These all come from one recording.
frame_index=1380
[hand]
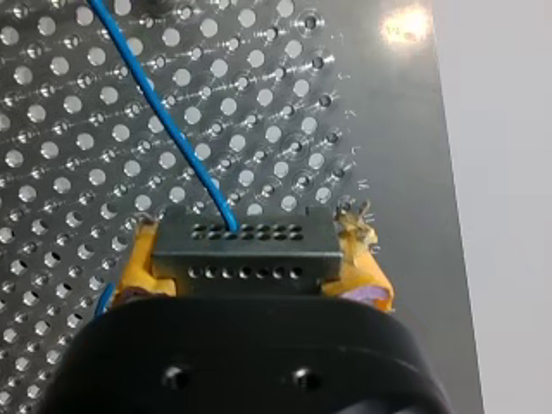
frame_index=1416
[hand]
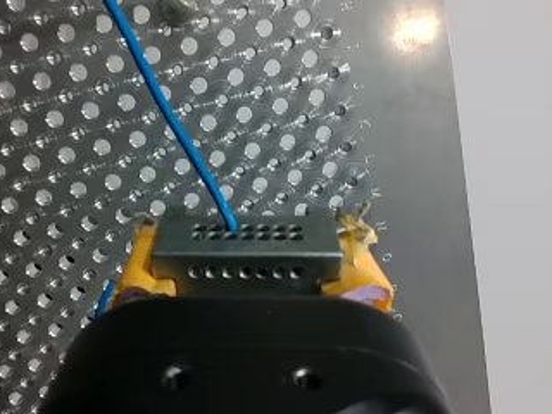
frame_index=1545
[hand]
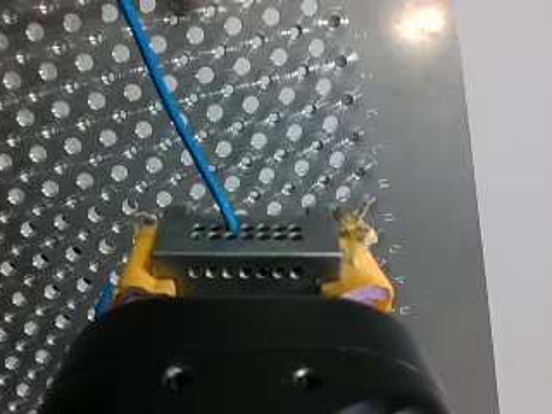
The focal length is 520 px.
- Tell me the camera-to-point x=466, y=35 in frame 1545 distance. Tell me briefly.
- Roughly 287 millimetres.
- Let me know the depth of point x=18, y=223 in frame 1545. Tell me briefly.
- 291 millimetres from the camera.
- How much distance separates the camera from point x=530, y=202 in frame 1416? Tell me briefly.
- The camera is 318 millimetres from point x=530, y=202 in frame 1416.
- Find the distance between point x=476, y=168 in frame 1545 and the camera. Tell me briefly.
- Point x=476, y=168 in frame 1545 sits about 308 millimetres away.
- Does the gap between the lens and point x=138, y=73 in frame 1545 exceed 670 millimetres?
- Nope
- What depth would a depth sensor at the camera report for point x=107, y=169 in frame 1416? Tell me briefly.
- Its depth is about 285 millimetres.
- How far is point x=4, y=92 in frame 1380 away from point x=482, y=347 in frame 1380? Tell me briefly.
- Close to 323 millimetres.
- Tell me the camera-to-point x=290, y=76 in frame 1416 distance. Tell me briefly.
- I'd say 278 millimetres.
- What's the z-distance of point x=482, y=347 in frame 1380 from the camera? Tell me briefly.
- Roughly 341 millimetres.
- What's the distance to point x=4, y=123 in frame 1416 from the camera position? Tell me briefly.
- I'd estimate 274 millimetres.
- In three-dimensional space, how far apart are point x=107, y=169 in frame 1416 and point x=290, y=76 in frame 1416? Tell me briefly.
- It comes to 113 millimetres.
